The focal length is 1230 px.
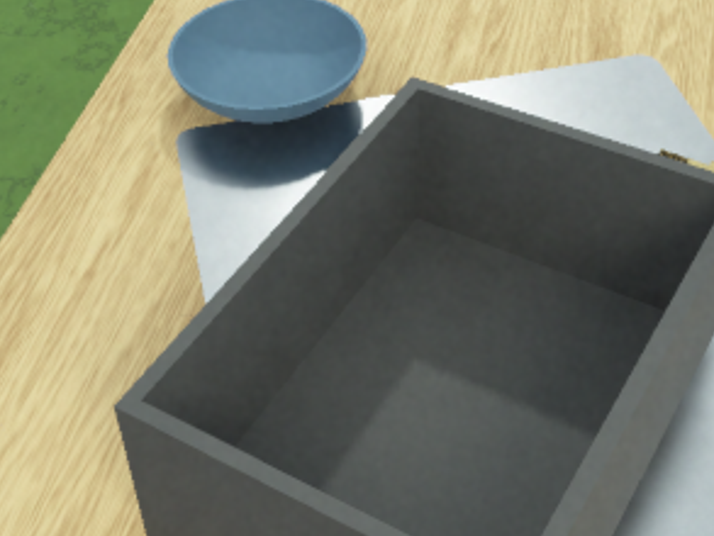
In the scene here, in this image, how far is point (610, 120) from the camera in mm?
698

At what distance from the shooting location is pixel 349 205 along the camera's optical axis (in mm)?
559

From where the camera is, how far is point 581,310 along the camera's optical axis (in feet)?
1.947

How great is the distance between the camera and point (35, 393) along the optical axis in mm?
569

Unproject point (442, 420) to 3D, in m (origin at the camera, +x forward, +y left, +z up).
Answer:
(0.550, -0.037, -0.067)

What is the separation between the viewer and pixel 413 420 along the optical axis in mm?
550

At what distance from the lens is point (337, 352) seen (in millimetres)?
579

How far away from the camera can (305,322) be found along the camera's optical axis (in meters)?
0.562

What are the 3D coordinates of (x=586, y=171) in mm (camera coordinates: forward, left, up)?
(561, -103, 44)

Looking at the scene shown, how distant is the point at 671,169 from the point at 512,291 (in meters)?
0.105

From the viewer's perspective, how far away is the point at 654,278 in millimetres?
583
